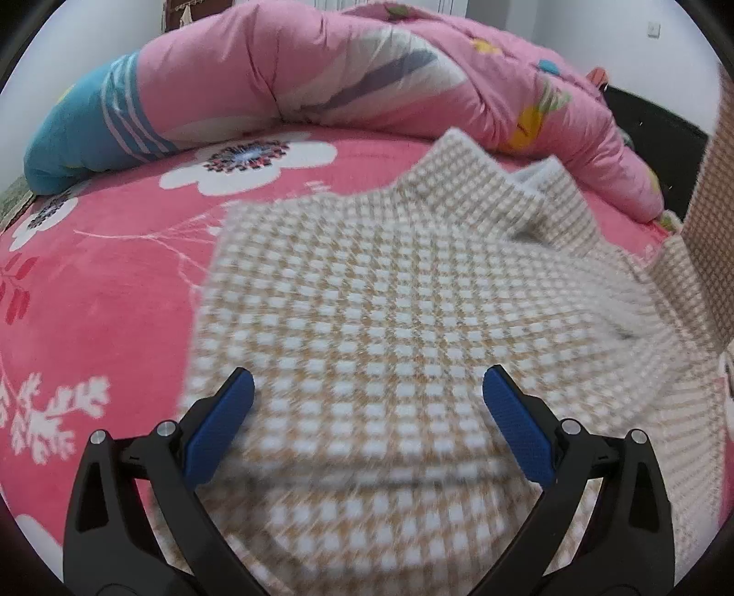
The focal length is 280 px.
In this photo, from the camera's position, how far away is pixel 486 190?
0.667 feet

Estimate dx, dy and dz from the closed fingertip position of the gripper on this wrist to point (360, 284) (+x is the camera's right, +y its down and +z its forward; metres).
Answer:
(-0.004, -0.039, 0.010)

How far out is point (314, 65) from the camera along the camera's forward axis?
0.26 m

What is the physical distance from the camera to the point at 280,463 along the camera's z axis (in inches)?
3.20

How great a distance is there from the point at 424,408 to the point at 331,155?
297mm

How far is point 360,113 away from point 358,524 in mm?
445

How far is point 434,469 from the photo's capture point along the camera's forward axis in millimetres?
84

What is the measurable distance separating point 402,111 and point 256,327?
372mm

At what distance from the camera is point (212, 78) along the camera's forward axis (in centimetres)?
21.4

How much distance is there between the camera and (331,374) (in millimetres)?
106

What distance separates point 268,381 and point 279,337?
2.0 centimetres

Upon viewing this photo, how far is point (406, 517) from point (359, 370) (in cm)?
6.0

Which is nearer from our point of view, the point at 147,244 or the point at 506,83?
the point at 147,244

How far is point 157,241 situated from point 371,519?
23.7 cm

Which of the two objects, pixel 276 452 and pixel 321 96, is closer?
pixel 276 452

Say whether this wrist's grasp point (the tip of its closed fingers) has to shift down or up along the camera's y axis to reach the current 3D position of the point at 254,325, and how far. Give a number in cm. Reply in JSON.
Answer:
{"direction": "up", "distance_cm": 2.0}

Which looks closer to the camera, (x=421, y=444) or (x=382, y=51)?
(x=421, y=444)

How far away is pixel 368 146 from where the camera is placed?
0.33 meters

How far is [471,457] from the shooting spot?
0.284 feet

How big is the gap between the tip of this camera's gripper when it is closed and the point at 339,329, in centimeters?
2.5

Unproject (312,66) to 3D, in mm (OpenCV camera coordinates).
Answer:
(-70, -280, 262)

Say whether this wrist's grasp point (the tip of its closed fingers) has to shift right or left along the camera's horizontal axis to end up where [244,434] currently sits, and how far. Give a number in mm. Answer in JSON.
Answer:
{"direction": "left", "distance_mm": 45}

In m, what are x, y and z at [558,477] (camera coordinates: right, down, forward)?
(0.042, 0.041, 0.041)

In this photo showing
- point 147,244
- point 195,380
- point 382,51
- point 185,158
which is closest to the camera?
point 195,380

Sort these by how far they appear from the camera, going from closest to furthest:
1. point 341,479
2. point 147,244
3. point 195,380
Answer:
point 341,479 → point 195,380 → point 147,244

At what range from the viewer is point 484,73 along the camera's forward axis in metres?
0.28

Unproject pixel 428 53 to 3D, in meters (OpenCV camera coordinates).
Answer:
(0.076, -0.306, 0.260)
